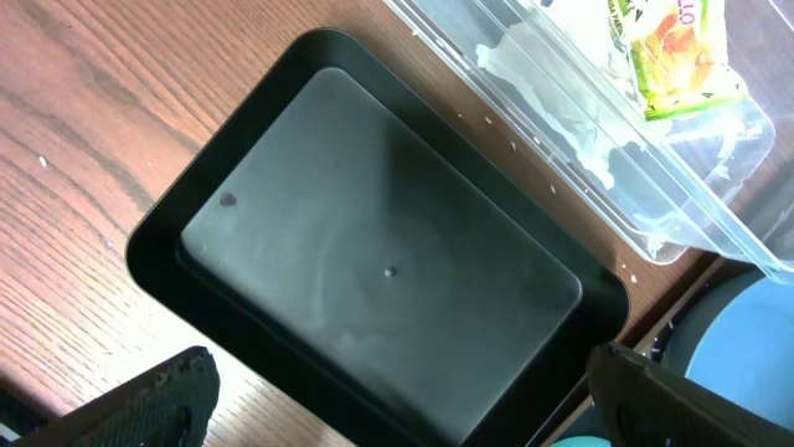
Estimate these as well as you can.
### Ignoring left-right and up-down, how far ahead of the fingers along the gripper's axis is the snack wrapper at column 668, row 31?
Approx. 0.191 m.

### left/right + up/down from the gripper axis to the snack wrapper at column 668, row 31
Right: 0.159 m; up: 0.071 m.

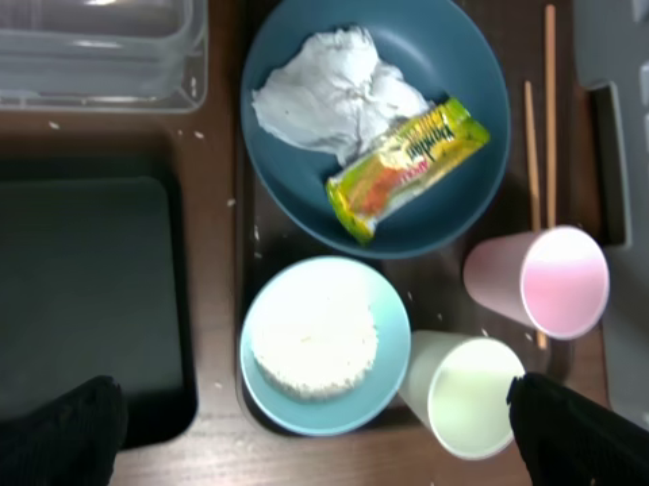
### Ignoring left-right and up-down, how far ahead of the fingers along the gripper's axis is the white tissue?
Approx. 0.262 m.

### left/right + up/down from the gripper axis to the white tissue
Right: 0.012 m; up: 0.026 m.

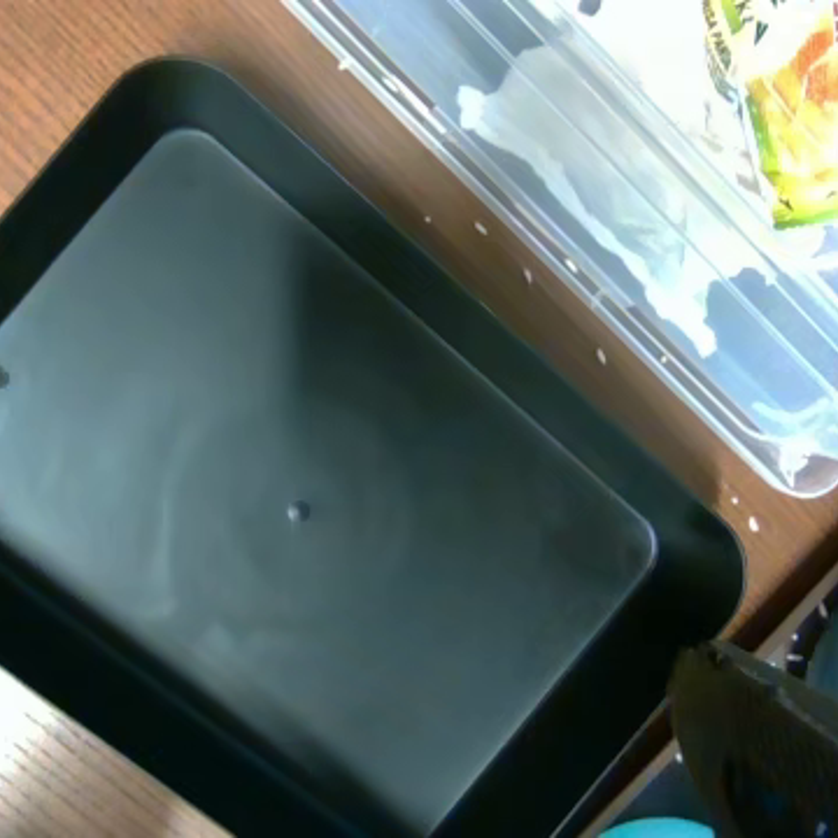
### Ignoring left-right and up-down, how far ahead of the fingers along the gripper's axis is the snack wrapper?
Approx. 0.192 m.

### left/right + up/down from the gripper axis to the snack wrapper
Right: 0.158 m; up: 0.071 m.

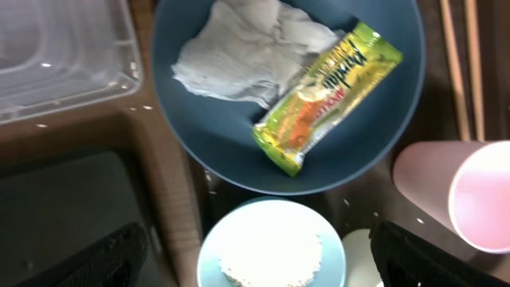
### Ignoring left-right and up-down, how far ahead of the fingers along the gripper's axis is the snack wrapper?
Approx. 0.147 m.

### left/right + up/down from the gripper axis to the snack wrapper
Right: 0.068 m; up: 0.025 m.

